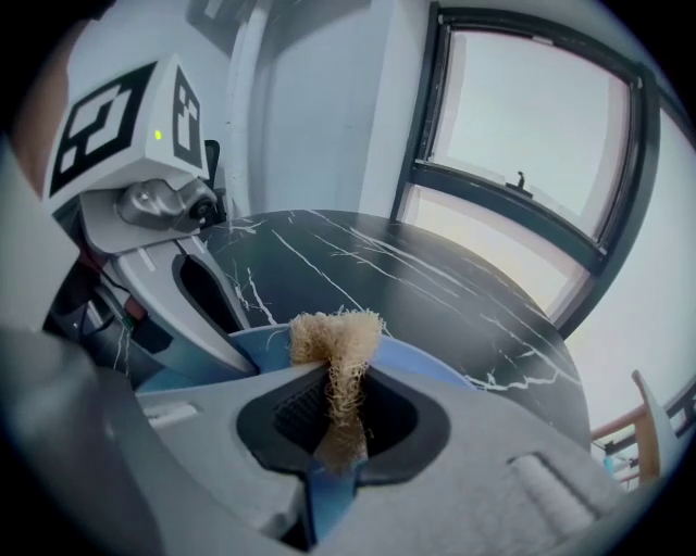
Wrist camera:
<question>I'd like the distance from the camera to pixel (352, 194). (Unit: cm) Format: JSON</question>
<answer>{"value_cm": 51.8}</answer>
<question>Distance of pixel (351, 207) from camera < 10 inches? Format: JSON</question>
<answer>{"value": false}</answer>
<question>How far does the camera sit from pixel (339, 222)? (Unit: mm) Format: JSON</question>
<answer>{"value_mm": 417}</answer>
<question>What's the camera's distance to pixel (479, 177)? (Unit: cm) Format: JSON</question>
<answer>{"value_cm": 46.6}</answer>
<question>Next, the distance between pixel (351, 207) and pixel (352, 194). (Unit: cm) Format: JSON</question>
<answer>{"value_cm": 4.5}</answer>
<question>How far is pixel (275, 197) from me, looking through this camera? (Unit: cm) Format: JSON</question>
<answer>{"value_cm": 83.3}</answer>
